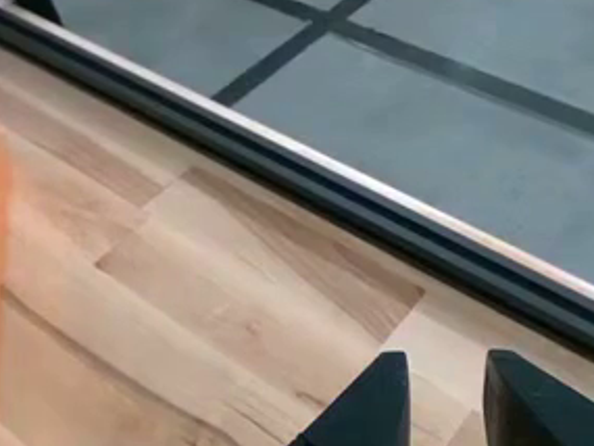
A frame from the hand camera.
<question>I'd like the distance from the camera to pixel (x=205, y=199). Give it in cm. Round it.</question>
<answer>42</answer>
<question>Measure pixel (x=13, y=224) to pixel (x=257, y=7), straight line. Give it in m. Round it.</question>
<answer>1.83</answer>
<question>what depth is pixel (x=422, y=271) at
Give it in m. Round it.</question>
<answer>0.36</answer>
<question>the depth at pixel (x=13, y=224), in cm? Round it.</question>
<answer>42</answer>
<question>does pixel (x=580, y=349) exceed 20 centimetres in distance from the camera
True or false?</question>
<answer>True</answer>
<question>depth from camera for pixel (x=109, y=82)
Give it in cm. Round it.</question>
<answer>49</answer>
